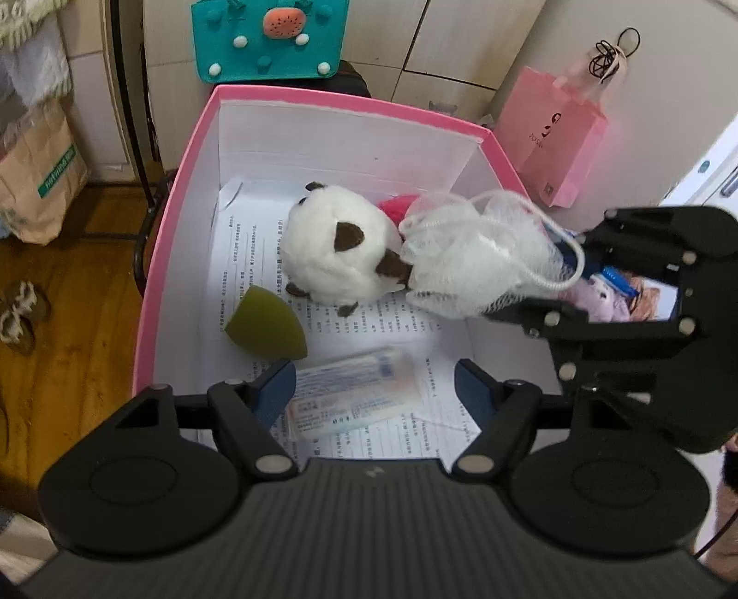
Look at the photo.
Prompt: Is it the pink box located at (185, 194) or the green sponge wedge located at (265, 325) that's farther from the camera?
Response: the green sponge wedge

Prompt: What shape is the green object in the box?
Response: It is a wedge, roughly triangular with a curved side.

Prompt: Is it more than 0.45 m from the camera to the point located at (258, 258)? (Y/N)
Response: N

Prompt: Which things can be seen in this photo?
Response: In view are a pink-edged box holding a plush toy, a white mesh puff, a green wedge, a packet and printed paper, with a black gripper, a pink bag, a brown paper bag and a teal item around it.

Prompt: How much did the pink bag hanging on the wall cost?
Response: The photo can't show what the pink bag cost, so I can't tell.

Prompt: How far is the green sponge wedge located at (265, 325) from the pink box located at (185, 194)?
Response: about 0.089 m

